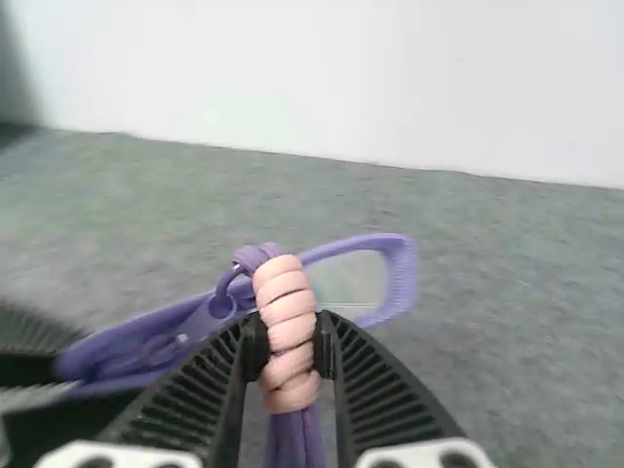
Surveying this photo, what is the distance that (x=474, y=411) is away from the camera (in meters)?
0.297

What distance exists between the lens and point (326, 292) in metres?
0.373

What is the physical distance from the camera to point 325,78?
0.497 meters

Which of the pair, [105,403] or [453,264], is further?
[453,264]

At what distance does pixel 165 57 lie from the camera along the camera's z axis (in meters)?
0.514

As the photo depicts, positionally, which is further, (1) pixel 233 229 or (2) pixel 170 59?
(2) pixel 170 59

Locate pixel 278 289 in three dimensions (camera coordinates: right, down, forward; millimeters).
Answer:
(-13, 16, 129)

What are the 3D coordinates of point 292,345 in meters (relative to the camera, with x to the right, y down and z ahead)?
(-0.008, 0.030, 0.120)

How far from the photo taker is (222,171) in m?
0.516

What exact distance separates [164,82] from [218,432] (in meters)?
0.528

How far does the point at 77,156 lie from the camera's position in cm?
52.5

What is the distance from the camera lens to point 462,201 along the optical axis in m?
0.488

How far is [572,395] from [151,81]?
0.532 meters

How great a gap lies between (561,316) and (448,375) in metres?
0.121

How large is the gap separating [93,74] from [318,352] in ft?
1.816

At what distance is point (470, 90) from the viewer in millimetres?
480

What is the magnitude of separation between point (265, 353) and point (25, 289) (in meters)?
0.335

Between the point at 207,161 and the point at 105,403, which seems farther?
the point at 207,161

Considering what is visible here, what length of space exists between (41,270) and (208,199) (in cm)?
16.5

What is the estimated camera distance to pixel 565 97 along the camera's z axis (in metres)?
0.471

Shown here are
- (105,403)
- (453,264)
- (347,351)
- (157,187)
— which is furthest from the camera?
(157,187)

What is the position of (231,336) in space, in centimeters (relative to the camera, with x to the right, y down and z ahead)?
(-2.3, 2.6, 11.2)

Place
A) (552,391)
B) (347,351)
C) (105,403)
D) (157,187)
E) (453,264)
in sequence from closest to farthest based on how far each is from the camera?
(347,351), (105,403), (552,391), (453,264), (157,187)
